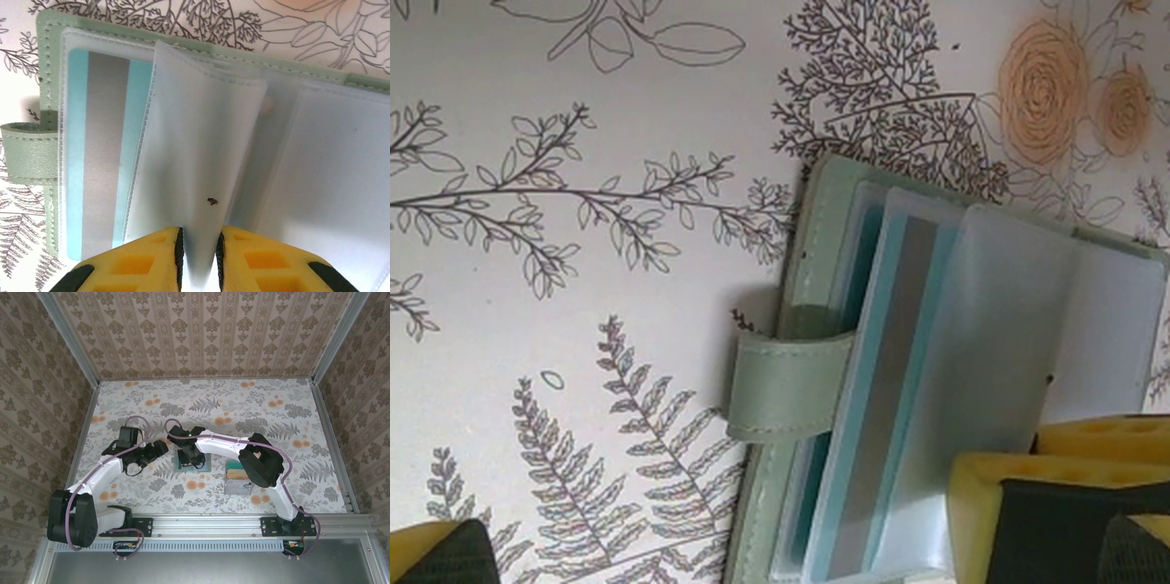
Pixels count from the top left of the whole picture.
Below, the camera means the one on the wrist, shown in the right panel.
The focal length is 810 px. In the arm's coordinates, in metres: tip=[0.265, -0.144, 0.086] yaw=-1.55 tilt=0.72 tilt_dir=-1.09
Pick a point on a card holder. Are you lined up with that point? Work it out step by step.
Card holder: at (945, 363)
Where the gripper would land, going straight down: (557, 400)
Offset right in the image ≈ 0.097 m
Offset up in the image ≈ -0.009 m (measured parallel to the ground, though from here the point appears above the landing spot)
Image right, in the arm's axes = (cos(yaw), sin(yaw)) = (cos(-1.55), sin(-1.55)) = (0.021, -1.000)
Image up, in the arm's axes = (-sin(yaw), cos(yaw)) = (1.000, 0.021)
Move = offset right · image right + offset up · image up = 0.097 · (0.021, -1.000) + (-0.009) · (1.000, 0.021) = (-0.007, -0.097) m
New position = tip + move = (0.265, -0.144) + (-0.007, -0.097) = (0.258, -0.241) m
Distance to move = √((-0.007)² + (-0.097)²) = 0.097 m
Lined up (within 0.02 m)? 0.097 ≥ 0.02, so no
